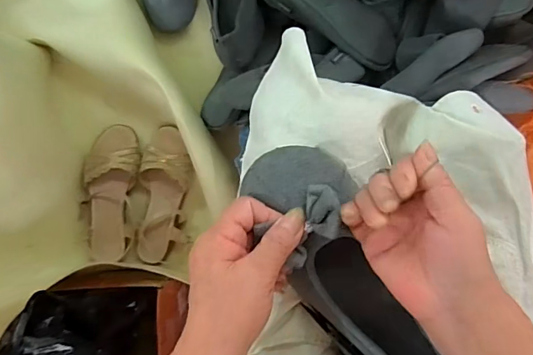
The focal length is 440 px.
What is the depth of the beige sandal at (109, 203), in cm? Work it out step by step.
Opposite edges: (117, 125), (97, 263)
Actual span ≈ 24.9 cm
Span in pixels = √((117 − 97)² + (263 − 125)²) = 139 px
Depth = focal length × actual span / span in pixels = 440 × 24.9 / 139 = 78.8 cm
